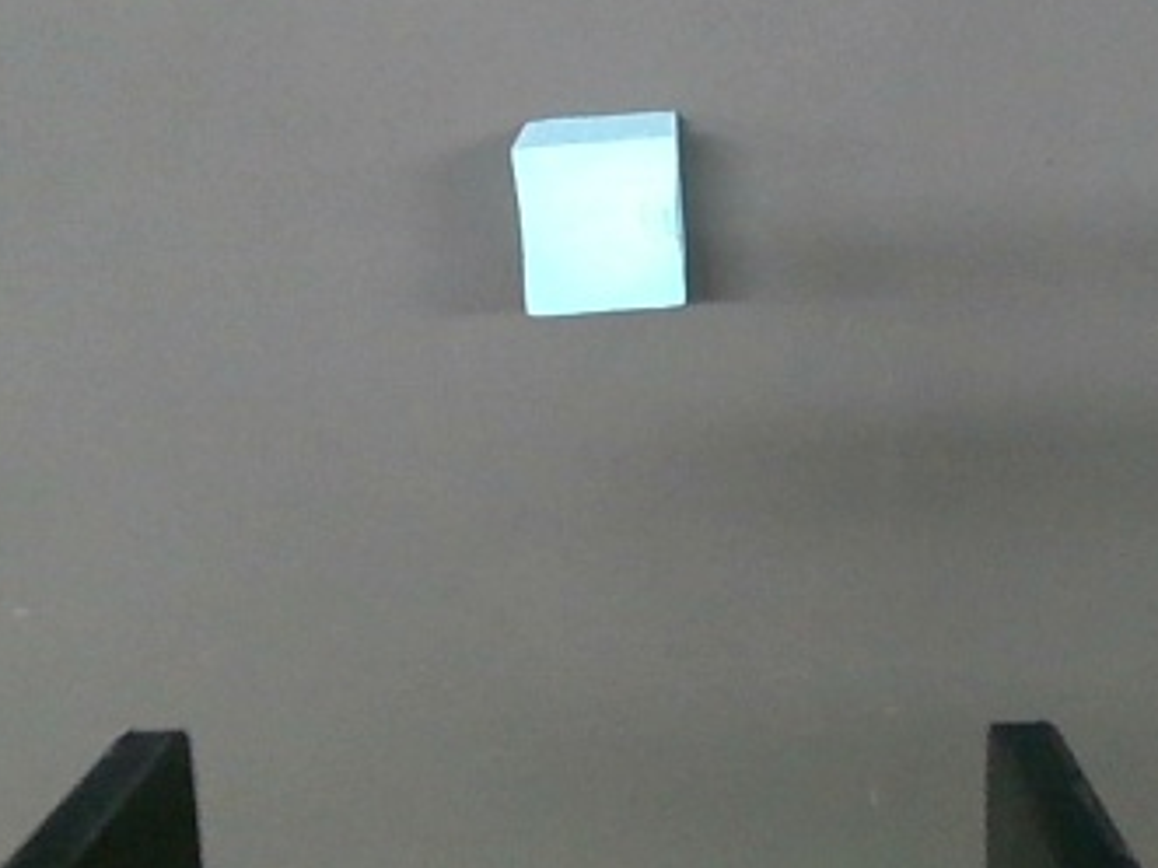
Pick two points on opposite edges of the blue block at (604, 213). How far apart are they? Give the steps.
Real size ≈ 5.7 cm
Edge pixels: (520, 220), (680, 208)
Apparent size = √((680 − 520)² + (220 − 208)²) = 160 px
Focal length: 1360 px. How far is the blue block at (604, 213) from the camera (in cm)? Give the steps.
Distance from the camera = focal length × real size / apparent size = 1360 × 5.7 / 160 = 48.5 cm
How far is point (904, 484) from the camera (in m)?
0.57
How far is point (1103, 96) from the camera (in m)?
0.52
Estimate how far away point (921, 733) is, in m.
0.60
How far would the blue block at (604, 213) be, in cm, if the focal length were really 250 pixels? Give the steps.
Distance from the camera = focal length × real size / apparent size = 250 × 5.7 / 160 = 8.9 cm
